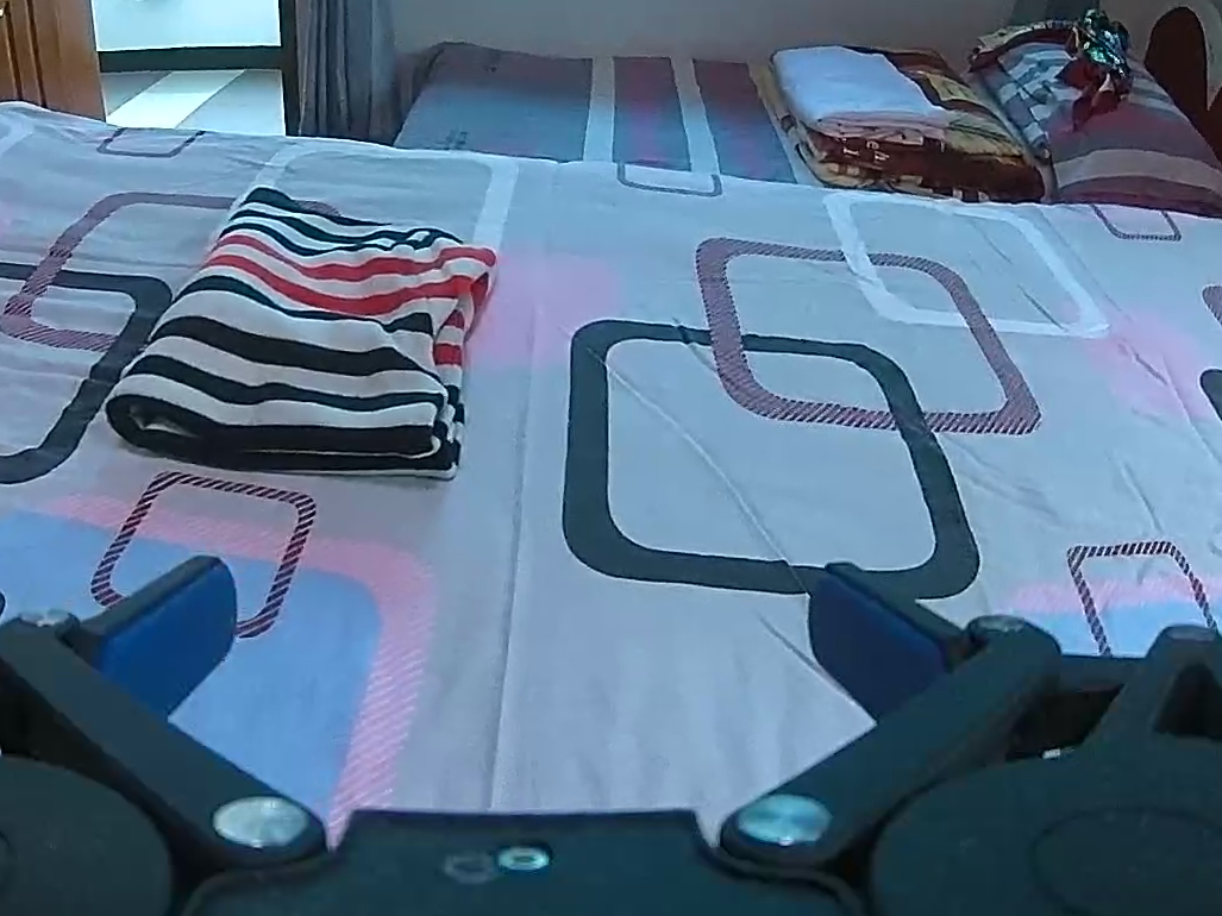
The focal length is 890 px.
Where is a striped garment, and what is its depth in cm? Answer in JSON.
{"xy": [313, 343], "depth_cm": 54.0}
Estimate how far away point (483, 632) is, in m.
0.418
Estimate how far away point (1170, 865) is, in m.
0.043
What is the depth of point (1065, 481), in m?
0.523
